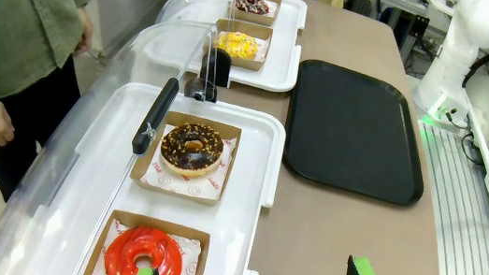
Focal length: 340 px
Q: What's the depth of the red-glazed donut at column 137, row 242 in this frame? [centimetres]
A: 38.7 centimetres
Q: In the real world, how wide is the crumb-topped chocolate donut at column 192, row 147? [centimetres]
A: 9.1 centimetres
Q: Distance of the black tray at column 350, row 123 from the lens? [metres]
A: 0.625 metres
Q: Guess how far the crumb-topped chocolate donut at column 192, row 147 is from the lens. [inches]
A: 19.8 inches
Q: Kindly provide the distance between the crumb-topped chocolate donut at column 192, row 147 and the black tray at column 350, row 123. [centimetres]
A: 32.0 centimetres
